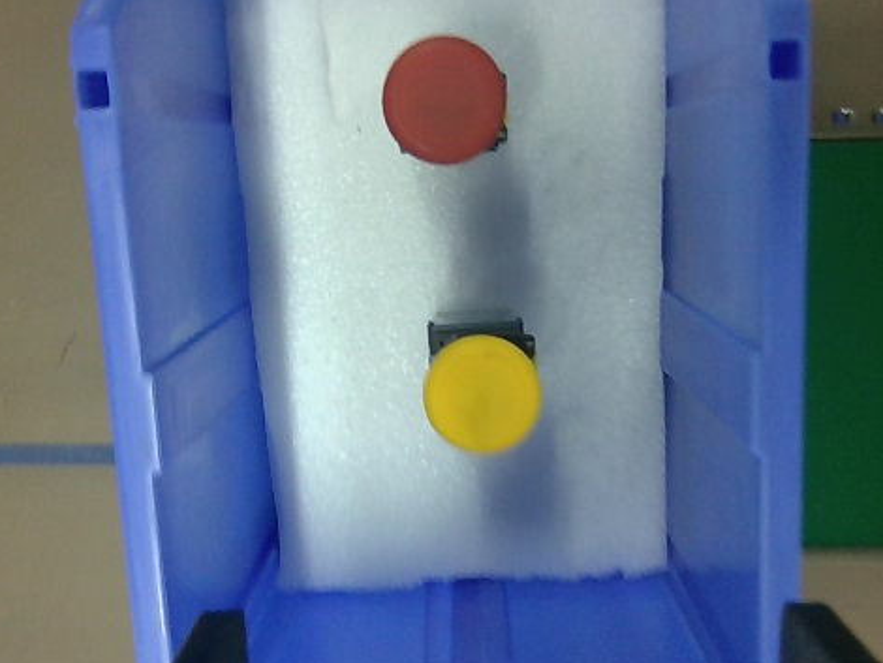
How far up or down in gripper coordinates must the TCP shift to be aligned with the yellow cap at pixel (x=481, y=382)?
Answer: For the arm to point straight at the yellow cap at pixel (x=481, y=382), its up/down shift in the gripper's frame is 0.02 m up.
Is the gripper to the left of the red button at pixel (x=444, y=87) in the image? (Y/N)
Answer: N
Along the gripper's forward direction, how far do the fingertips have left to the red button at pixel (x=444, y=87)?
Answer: Along the gripper's pointing direction, the red button at pixel (x=444, y=87) lies ahead of the fingertips by 0.12 m.
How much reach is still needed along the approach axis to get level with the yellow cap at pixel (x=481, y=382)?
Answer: The fingertips would draw even with the yellow cap at pixel (x=481, y=382) after a forward move of 0.12 m.
